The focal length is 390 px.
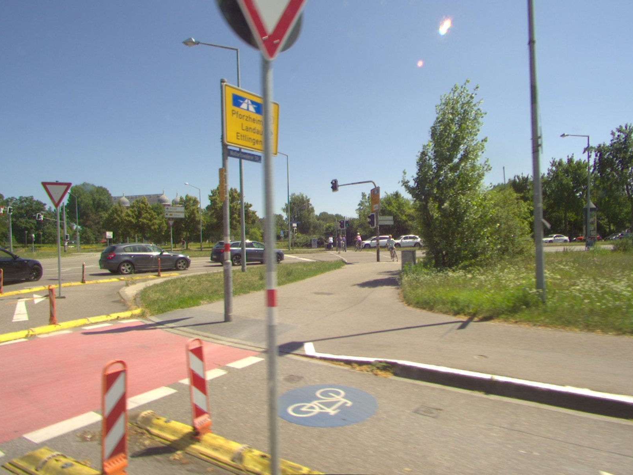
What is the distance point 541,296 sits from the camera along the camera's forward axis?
264 inches

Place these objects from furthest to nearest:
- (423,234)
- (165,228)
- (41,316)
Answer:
(165,228)
(423,234)
(41,316)

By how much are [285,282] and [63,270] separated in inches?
516

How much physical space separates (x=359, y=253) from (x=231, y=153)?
2995cm

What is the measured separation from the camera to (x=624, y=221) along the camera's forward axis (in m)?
74.8

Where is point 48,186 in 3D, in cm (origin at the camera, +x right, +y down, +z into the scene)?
(-772, -140, 1147)

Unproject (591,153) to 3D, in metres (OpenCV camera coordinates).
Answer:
(24.84, -7.25, 34.45)

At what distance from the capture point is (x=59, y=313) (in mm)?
8585

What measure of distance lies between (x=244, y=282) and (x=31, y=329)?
732 cm

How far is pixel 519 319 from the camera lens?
6361 mm

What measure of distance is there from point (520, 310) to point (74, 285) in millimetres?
13898

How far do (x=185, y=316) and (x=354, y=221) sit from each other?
174 ft

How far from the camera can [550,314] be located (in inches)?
252

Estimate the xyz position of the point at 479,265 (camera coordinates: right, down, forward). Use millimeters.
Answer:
(5552, 912, 13034)

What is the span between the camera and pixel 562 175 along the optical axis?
202 ft

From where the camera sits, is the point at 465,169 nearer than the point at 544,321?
No

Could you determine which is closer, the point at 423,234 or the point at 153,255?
the point at 423,234

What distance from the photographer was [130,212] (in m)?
68.6

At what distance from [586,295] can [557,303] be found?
1226mm

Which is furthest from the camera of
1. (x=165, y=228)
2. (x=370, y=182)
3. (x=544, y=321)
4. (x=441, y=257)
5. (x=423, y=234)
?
(x=165, y=228)

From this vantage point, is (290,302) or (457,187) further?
(457,187)

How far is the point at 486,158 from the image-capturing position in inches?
475

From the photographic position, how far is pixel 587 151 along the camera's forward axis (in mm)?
34780
